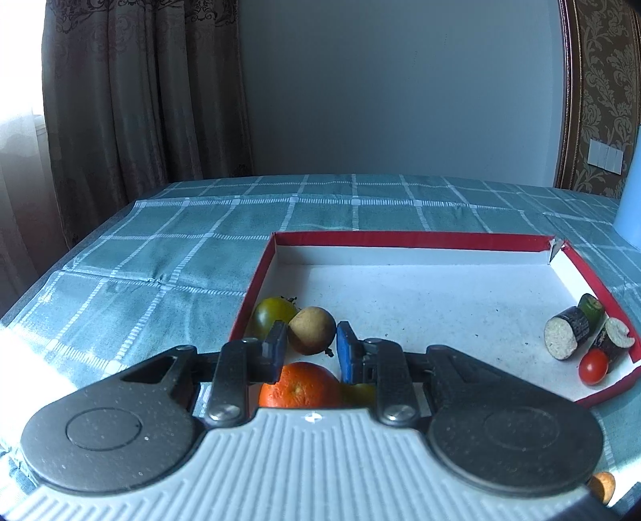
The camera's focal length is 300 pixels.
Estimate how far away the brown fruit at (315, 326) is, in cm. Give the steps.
Real size ~ 2.5 cm
Edge pixels: (294, 348), (329, 313)
Size in the image = sqrt((329 - 294)**2 + (348 - 313)**2) = 49 px
Depth = focal length * real size / size in the image = 300 * 2.5 / 49 = 15.3 cm
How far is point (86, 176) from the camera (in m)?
0.620
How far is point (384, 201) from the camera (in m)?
0.427
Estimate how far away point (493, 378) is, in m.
0.070
